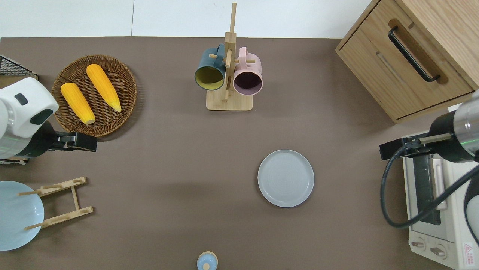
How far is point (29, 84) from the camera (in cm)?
38.8
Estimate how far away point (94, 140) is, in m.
0.517
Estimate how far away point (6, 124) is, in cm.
35.2
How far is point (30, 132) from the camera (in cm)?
38.7
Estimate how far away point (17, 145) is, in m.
0.378
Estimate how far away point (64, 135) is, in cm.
47.3
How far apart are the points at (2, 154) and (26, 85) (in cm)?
10.5
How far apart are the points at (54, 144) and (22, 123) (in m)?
0.107
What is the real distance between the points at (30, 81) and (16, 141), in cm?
9.3
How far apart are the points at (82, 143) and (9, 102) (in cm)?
13.2
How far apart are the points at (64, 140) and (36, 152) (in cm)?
4.7
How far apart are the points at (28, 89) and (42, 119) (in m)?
0.048
